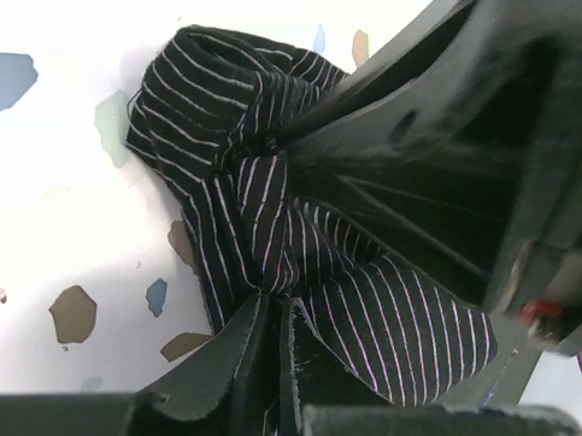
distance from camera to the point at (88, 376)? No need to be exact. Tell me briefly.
It's roughly 13 cm from the lens.
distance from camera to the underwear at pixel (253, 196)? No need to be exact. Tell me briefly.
It's roughly 14 cm from the lens.
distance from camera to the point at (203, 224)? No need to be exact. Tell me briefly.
It's roughly 14 cm from the lens.
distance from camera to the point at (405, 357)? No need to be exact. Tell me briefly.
It's roughly 16 cm from the lens.
